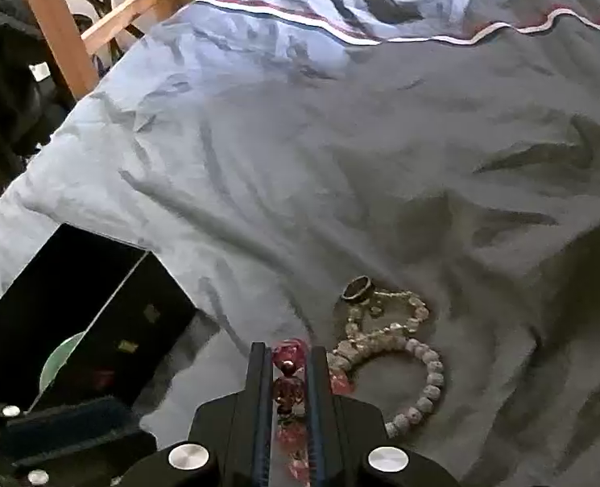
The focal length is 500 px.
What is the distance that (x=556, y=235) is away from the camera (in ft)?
0.805

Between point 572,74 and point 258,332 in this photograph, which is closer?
point 258,332

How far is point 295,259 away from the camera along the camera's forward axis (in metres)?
0.329

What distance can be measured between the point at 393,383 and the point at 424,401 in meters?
0.024

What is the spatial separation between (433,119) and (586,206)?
5.83 inches

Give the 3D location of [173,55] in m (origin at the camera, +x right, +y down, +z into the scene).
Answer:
(-0.139, -0.207, 0.510)

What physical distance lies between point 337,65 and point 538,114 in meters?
0.234

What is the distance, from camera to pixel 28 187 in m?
0.469

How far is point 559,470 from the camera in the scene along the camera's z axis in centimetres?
18.6

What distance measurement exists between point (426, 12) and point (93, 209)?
40.8 cm

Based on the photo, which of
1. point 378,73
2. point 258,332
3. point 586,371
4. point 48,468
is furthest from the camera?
point 378,73

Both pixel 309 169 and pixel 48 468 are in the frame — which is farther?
pixel 309 169

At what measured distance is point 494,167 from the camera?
0.998 ft

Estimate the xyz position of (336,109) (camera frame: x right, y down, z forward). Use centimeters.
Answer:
(3.2, -11.8, 42.9)

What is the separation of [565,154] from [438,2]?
0.304 meters

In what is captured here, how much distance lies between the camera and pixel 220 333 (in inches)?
12.60

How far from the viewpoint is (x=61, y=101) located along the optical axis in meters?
1.423

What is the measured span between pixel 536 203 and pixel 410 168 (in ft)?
0.298

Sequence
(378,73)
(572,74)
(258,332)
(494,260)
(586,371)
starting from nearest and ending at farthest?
(586,371), (494,260), (258,332), (572,74), (378,73)

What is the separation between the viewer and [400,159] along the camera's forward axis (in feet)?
1.103

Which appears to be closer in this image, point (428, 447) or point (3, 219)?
point (428, 447)

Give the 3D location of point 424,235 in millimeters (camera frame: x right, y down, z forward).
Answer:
(76, -5, 301)

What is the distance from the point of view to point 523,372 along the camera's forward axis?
0.224m
